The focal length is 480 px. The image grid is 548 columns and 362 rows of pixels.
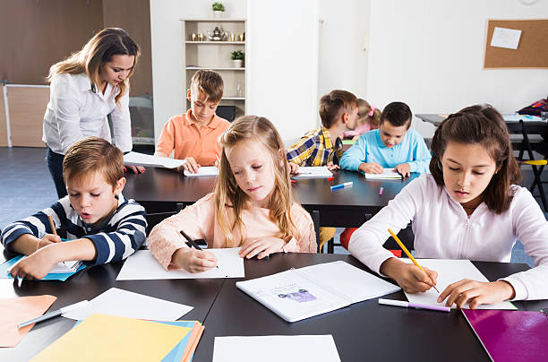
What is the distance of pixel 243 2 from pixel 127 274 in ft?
17.4

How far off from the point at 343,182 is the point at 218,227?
0.94 m

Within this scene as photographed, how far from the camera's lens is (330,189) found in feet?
7.03

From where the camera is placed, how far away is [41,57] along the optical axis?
7.62 m

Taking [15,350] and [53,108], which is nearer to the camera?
[15,350]

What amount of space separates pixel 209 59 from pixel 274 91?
77.5 inches

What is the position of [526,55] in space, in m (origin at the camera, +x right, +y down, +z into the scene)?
(3.07, -1.53, 5.83)

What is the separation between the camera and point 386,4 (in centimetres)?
583

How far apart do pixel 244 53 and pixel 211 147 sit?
11.4 ft

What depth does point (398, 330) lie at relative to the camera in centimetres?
90

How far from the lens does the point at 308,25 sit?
436 cm

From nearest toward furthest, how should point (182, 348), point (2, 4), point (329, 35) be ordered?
point (182, 348), point (329, 35), point (2, 4)

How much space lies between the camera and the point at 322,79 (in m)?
6.19

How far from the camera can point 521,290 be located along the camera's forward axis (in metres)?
1.03

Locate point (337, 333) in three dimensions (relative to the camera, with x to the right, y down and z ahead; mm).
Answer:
(116, 280, 876)

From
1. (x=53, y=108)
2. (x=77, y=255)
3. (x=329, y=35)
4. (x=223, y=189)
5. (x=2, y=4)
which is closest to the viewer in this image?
(x=77, y=255)

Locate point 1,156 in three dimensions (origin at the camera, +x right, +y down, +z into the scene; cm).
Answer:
(-370, -33, 648)

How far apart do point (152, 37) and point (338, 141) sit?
3937 millimetres

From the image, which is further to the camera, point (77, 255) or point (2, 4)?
point (2, 4)

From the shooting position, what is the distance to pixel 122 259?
124 cm

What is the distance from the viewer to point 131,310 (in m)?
0.96

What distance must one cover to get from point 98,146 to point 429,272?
3.34 ft

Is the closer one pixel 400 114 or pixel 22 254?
pixel 22 254
